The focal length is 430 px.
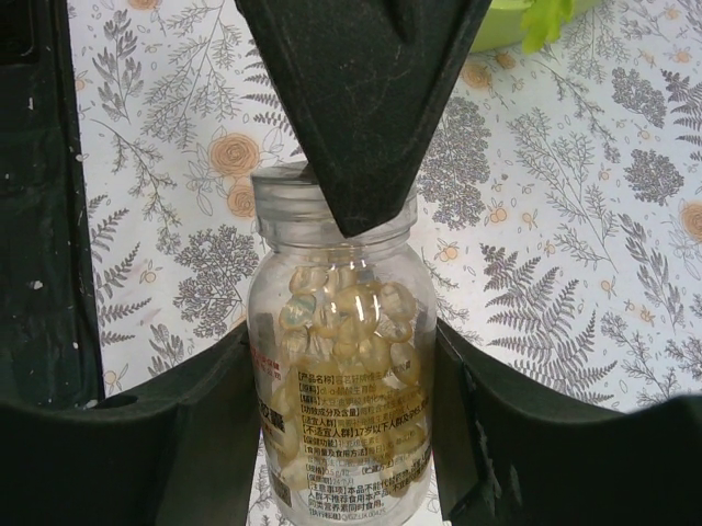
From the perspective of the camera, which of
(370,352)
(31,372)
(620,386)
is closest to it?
(370,352)

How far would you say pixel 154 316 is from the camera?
0.304 m

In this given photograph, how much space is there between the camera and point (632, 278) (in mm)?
372

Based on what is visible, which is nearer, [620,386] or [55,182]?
[55,182]

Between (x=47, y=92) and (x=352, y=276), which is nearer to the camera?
(x=352, y=276)

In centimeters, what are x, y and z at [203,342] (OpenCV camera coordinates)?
(-10.5, 5.3, 30.5)

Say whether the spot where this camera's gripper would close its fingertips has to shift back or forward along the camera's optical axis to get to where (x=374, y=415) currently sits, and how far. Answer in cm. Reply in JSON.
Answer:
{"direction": "back", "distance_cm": 4.8}

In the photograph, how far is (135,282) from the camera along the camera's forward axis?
1.013 ft

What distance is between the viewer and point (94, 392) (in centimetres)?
28.7

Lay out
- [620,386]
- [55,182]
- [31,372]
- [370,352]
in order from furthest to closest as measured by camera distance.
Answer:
[620,386] → [55,182] → [31,372] → [370,352]

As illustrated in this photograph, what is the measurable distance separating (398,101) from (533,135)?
0.375 metres

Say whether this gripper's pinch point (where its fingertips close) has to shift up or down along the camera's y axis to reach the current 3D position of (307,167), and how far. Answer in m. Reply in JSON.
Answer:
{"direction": "up", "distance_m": 0.043}

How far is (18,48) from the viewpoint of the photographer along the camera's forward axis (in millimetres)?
346

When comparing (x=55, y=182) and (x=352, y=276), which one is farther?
(x=55, y=182)

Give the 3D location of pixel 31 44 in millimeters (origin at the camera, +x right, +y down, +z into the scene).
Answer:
(-262, -183, 349)

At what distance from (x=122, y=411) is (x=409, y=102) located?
68mm

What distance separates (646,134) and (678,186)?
0.060m

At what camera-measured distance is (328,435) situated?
10.2 centimetres

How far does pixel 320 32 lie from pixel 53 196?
0.334 metres

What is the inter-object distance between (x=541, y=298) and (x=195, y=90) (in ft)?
1.099

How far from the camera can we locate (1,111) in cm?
33.0

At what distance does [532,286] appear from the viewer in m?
0.355

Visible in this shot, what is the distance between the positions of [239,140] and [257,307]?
280 mm

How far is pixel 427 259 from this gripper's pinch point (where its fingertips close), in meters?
0.210

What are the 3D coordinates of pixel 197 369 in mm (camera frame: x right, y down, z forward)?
(-34, 22, 94)

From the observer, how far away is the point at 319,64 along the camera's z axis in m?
0.067

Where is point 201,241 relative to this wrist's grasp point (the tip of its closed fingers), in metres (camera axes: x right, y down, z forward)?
(-0.112, -0.039, 0.175)
